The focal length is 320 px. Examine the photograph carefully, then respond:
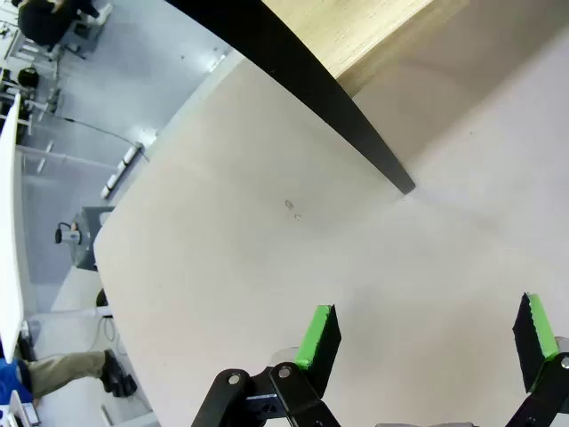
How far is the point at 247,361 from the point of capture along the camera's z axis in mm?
234

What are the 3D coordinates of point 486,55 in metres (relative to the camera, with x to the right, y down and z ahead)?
(0.177, -0.158, 0.222)

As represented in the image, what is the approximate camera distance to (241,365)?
0.772 feet

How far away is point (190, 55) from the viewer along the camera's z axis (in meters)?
1.33

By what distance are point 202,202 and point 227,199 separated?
0.075ft

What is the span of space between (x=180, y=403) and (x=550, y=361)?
0.27m

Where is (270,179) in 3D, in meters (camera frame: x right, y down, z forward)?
(-0.016, -0.040, 0.248)

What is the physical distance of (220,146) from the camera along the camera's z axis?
0.852 ft

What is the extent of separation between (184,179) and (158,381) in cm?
18.2

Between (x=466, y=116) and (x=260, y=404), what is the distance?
248mm

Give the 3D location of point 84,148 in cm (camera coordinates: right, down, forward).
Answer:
(-116.3, -46.4, 151.5)

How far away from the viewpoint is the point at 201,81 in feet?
4.27

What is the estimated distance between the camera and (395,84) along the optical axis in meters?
0.24

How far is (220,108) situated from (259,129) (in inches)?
1.67

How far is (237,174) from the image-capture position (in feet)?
0.83

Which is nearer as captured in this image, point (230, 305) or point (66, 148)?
point (230, 305)

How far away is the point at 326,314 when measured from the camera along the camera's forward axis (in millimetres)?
125

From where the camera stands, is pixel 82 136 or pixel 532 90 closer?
pixel 532 90

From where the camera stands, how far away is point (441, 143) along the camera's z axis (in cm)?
22.4

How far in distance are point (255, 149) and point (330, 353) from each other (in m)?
0.18

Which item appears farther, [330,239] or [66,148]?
[66,148]
